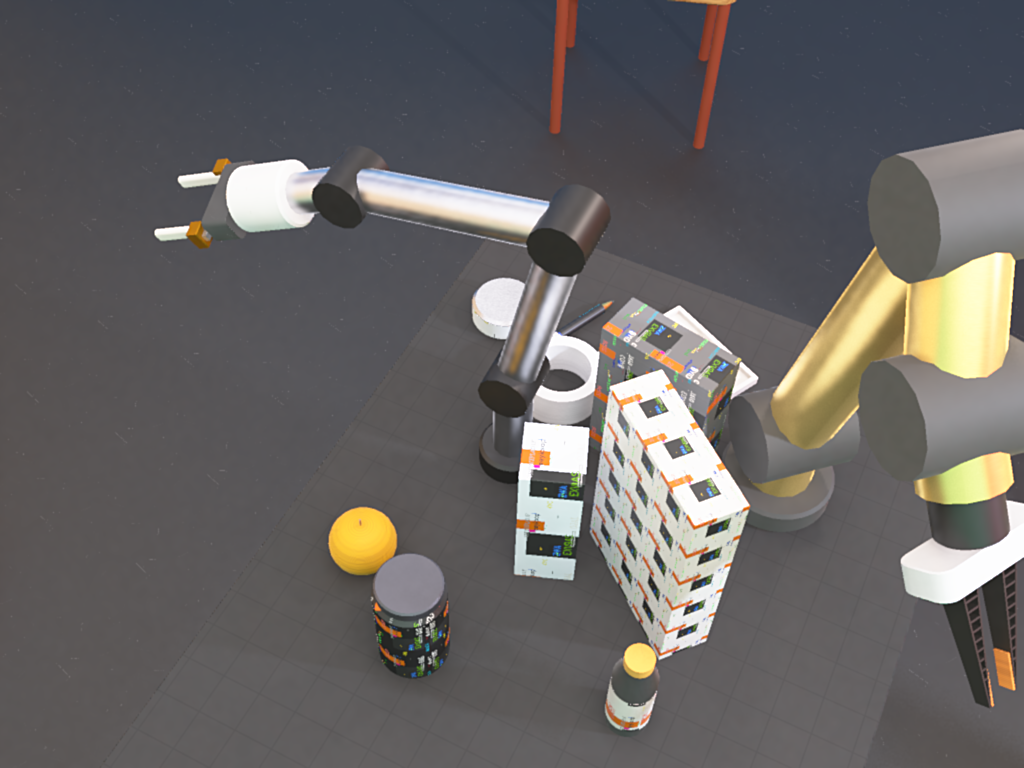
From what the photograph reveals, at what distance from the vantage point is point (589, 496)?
142.1 cm

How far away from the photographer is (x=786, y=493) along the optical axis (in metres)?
1.38

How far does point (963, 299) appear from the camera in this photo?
923 millimetres

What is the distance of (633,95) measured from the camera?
325.8cm

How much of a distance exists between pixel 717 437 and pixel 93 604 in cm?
140.9

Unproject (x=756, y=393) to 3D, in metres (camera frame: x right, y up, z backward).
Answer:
(0.271, -0.011, -1.325)

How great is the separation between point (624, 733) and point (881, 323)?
49.8 centimetres

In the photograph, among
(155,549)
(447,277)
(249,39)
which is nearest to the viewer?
(155,549)

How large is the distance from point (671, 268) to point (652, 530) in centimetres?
173.5

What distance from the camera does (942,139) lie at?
317.2cm

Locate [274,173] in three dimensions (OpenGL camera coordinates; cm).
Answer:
(-25.1, 22.3, -126.4)

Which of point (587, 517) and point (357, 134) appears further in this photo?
point (357, 134)

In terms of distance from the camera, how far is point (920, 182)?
897 mm

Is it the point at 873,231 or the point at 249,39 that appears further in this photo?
the point at 249,39

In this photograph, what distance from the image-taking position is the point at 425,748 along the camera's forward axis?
4.020 ft

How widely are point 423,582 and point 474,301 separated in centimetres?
49.2

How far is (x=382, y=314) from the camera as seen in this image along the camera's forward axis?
8.992ft
